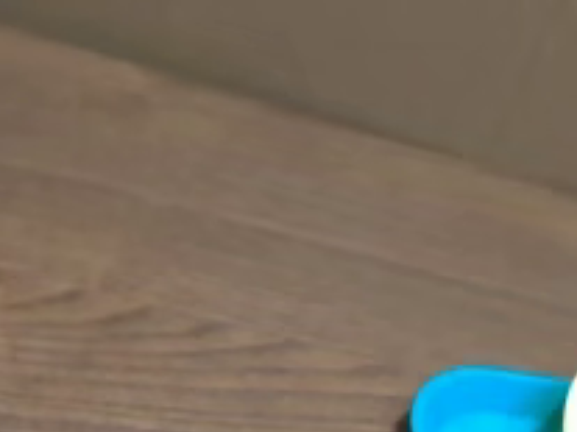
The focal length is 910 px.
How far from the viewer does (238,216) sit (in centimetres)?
48.3

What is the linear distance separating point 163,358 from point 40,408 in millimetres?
57

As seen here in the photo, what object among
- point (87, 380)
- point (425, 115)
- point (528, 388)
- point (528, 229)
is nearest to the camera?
point (87, 380)

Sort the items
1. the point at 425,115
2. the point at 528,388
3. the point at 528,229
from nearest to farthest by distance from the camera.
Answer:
the point at 528,388 → the point at 528,229 → the point at 425,115

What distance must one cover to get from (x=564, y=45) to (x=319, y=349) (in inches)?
12.12

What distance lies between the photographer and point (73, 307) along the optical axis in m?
0.382

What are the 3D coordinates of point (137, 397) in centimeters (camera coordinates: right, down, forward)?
(-5.6, 6.9, 34.8)

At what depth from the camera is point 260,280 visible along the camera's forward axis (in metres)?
0.438

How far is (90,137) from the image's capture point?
0.509 metres

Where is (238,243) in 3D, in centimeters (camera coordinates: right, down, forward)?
(-2.4, 1.4, 45.9)

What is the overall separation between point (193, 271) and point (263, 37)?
0.227 meters

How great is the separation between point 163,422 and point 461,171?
33.8 centimetres

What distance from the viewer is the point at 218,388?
364 mm

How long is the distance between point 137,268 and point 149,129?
0.456 feet

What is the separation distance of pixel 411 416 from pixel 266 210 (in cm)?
17.1

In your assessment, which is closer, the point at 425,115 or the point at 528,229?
the point at 528,229

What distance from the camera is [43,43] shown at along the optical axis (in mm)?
592

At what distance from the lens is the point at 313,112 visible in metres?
0.624

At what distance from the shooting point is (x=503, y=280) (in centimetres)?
50.5

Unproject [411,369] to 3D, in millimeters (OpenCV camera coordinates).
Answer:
(56, 70, 409)

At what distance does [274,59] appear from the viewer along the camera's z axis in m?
0.609

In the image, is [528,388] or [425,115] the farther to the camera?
[425,115]
